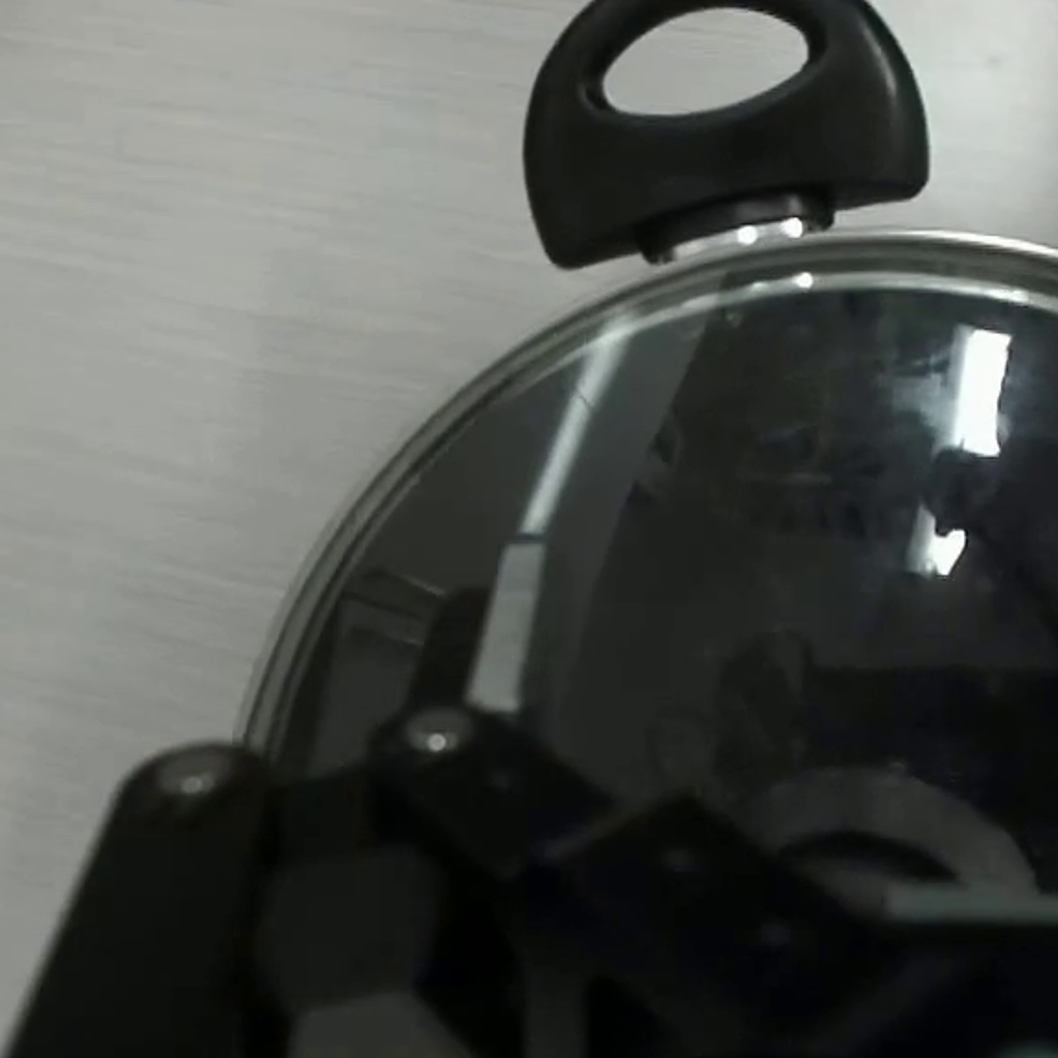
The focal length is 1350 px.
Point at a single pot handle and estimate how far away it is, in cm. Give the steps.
Location: (719, 164)
Edge pixels: (524, 137), (910, 64)
Size in pixels = sqrt((910 - 524)^2 + (137 - 64)^2) = 393 px
True size: about 8.1 cm
Depth = focal length * true size / size in pixels = 1350 * 8.1 / 393 = 27.8 cm
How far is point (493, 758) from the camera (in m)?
0.113
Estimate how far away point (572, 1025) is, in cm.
9.7
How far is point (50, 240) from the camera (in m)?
0.420
